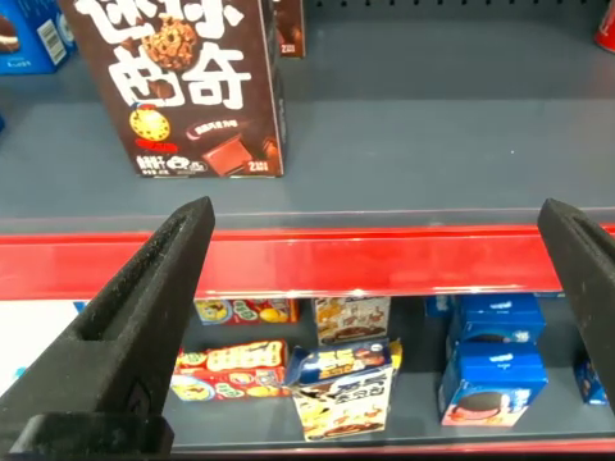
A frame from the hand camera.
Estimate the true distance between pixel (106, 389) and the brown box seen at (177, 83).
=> About 19.0 centimeters.
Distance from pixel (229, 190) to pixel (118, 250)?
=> About 7.0 centimeters.
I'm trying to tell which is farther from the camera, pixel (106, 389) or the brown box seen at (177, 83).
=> The brown box seen at (177, 83).
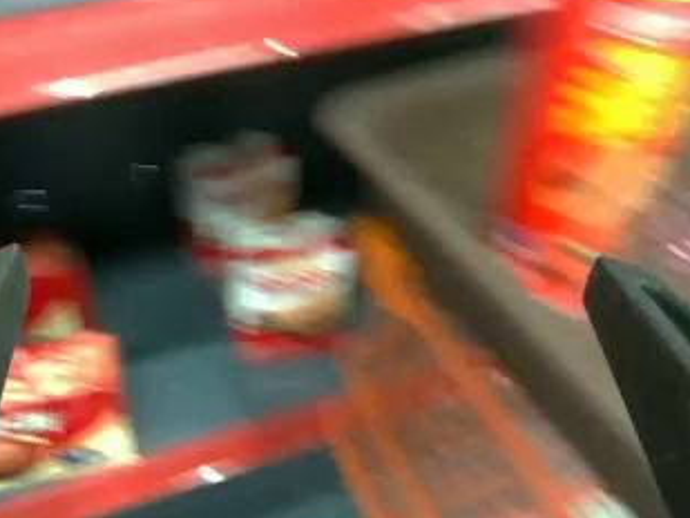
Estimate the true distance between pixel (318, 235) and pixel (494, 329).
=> About 26.9 centimeters.
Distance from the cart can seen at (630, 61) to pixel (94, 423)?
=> About 43.2 centimeters.
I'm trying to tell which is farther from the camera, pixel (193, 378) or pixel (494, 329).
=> Pixel (193, 378).
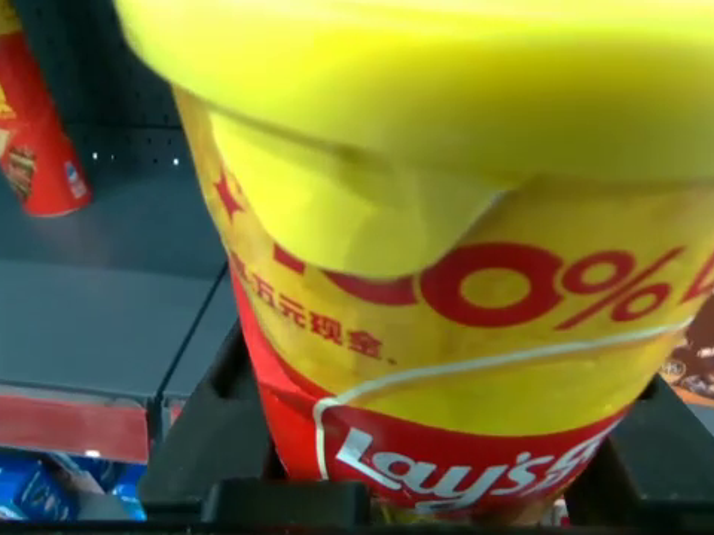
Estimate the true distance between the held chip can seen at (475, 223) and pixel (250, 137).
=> About 2.1 centimeters.
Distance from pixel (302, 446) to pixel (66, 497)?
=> About 72.2 centimeters.
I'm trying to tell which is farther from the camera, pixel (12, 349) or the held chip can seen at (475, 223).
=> Pixel (12, 349).
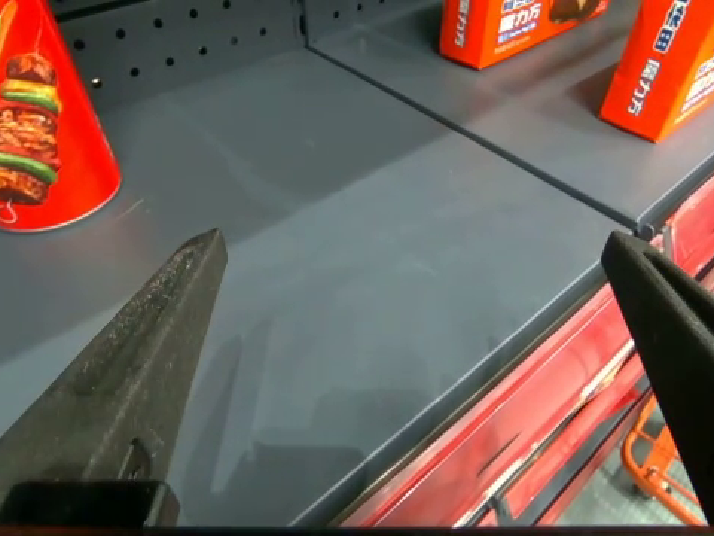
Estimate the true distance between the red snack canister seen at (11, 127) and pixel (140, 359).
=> About 18.1 centimeters.
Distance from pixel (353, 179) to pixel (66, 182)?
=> About 13.7 centimeters.
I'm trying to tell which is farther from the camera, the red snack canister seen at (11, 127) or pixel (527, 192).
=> Pixel (527, 192).
